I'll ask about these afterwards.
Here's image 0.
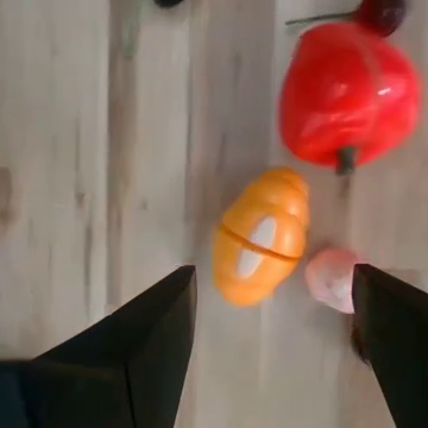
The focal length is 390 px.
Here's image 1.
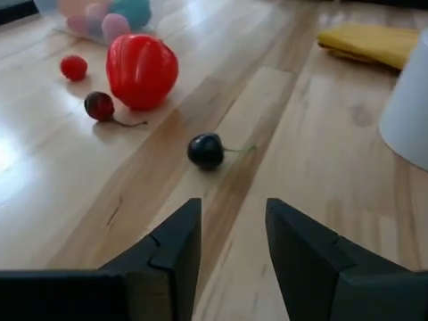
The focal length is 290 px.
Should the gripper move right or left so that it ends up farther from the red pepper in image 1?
right
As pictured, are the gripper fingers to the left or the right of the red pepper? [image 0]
left
